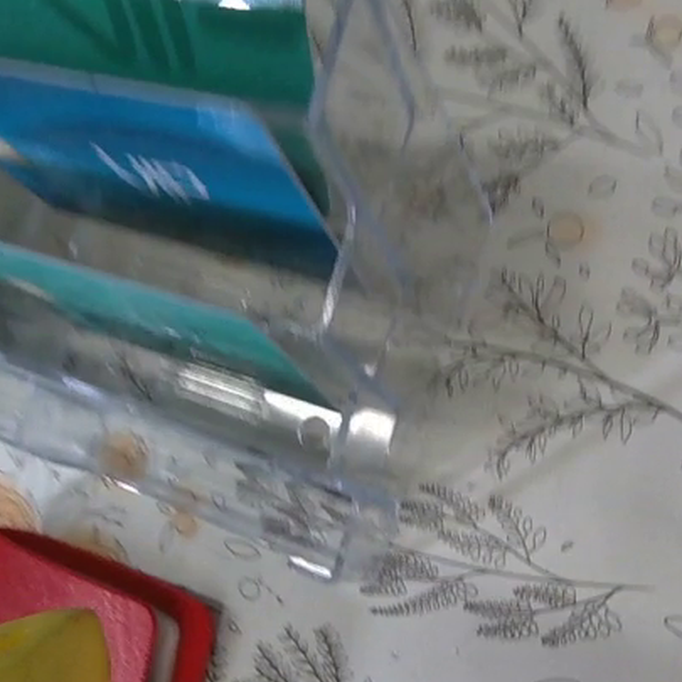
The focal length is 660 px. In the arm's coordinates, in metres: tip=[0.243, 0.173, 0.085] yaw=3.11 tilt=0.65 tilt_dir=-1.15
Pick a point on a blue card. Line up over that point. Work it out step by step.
Blue card: pixel (135, 160)
Going straight down, the gripper lands at: (491, 567)
Offset right in the picture ≈ -0.044 m
Offset up in the picture ≈ 0.078 m
Picture right, in the arm's axes = (cos(yaw), sin(yaw)) = (cos(3.11), sin(3.11)) = (-1.000, 0.032)
Picture up, in the arm's axes = (-sin(yaw), cos(yaw)) = (-0.032, -1.000)
Move = offset right × picture right + offset up × picture up = -0.044 × (-1.000, 0.032) + 0.078 × (-0.032, -1.000) = (0.042, -0.079) m
New position = tip + move = (0.243, 0.173) + (0.042, -0.079) = (0.285, 0.094) m
Length of the move = √(0.042² + (-0.079)²) = 0.089 m
Lined up before moving (within 0.02 m)? 0.089 ≥ 0.02, so no
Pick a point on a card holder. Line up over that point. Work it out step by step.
Card holder: pixel (101, 598)
Going straight down, the gripper lands at: (491, 567)
Offset right in the picture ≈ -0.104 m
Offset up in the picture ≈ -0.009 m
Picture right, in the arm's axes = (cos(yaw), sin(yaw)) = (cos(3.11), sin(3.11)) = (-1.000, 0.032)
Picture up, in the arm's axes = (-sin(yaw), cos(yaw)) = (-0.032, -1.000)
Move = offset right × picture right + offset up × picture up = -0.104 × (-1.000, 0.032) + (-0.009) × (-0.032, -1.000) = (0.104, 0.006) m
New position = tip + move = (0.243, 0.173) + (0.104, 0.006) = (0.347, 0.179) m
Length of the move = √(0.104² + 0.006²) = 0.104 m
Lined up before moving (within 0.02 m)? 0.104 ≥ 0.02, so no
